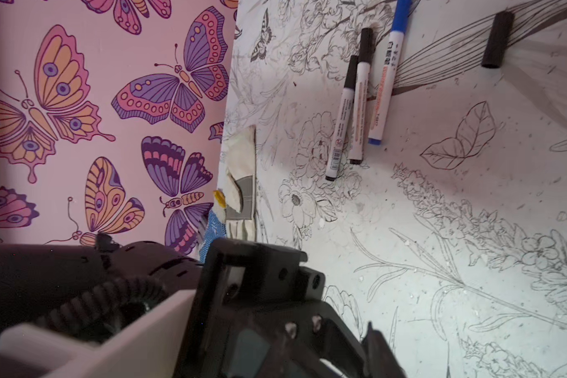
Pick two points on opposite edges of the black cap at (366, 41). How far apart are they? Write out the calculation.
Actual span ~ 3.4 cm
Edges: (365, 61), (368, 28)
Apparent span = sqrt((368 - 365)**2 + (61 - 28)**2) = 33 px
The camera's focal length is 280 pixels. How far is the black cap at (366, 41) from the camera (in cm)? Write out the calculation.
Depth = focal length * actual span / apparent span = 280 * 3.4 / 33 = 28.8 cm
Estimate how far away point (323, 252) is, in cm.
36.8
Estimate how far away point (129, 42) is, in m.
0.553
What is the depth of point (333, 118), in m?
0.355
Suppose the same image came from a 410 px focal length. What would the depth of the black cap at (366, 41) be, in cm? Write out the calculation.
Depth = focal length * actual span / apparent span = 410 * 3.4 / 33 = 42.2 cm
